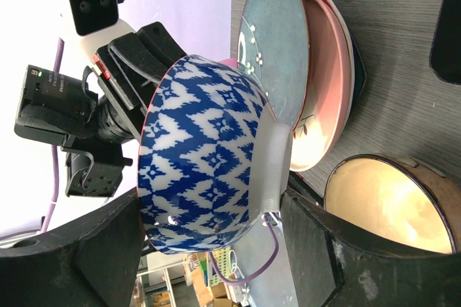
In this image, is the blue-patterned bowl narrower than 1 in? no
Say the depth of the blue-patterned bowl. 5 in
